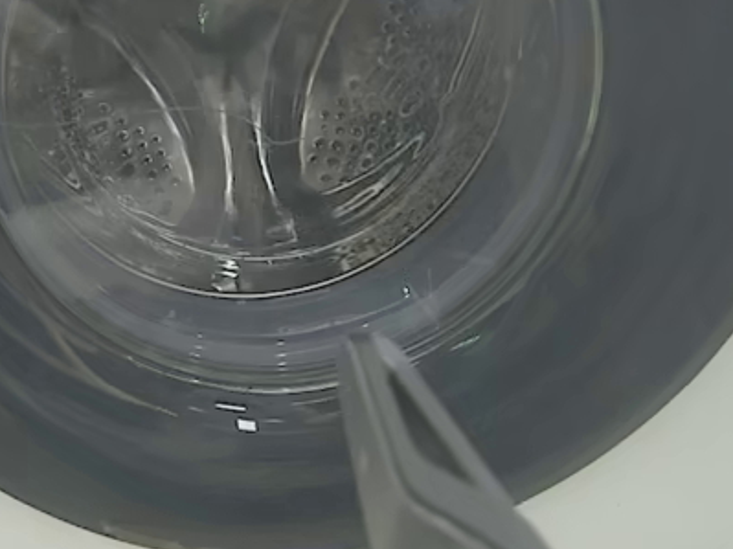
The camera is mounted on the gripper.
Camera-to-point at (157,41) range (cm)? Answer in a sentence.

I'd say 43 centimeters.

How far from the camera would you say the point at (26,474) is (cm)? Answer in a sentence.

It's 45 centimeters away.

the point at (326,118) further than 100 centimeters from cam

Nope

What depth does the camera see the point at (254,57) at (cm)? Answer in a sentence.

It's 45 centimeters away.

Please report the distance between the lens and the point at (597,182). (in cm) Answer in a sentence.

That's 47 centimeters.

